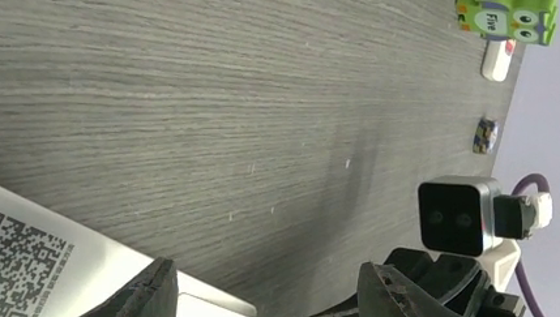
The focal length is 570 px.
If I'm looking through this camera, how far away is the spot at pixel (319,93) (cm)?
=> 28.3
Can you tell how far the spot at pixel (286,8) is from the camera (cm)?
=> 23.8
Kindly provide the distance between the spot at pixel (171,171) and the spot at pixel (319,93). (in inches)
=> 4.2
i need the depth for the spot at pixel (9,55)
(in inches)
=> 5.5
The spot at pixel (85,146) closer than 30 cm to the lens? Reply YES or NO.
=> YES
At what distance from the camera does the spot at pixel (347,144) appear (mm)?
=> 327
